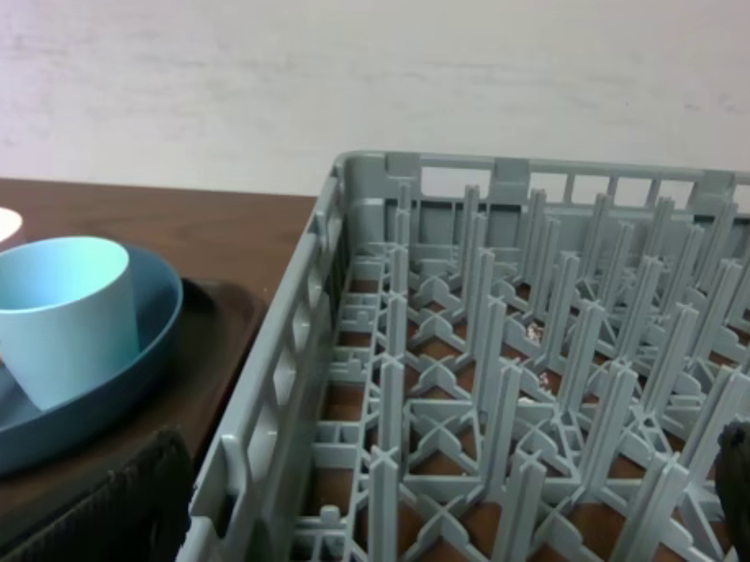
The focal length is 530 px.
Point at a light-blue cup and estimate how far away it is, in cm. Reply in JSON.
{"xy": [71, 274], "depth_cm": 30.7}
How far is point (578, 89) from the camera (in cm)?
55.0
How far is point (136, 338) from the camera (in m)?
0.314
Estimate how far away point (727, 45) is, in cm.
52.6
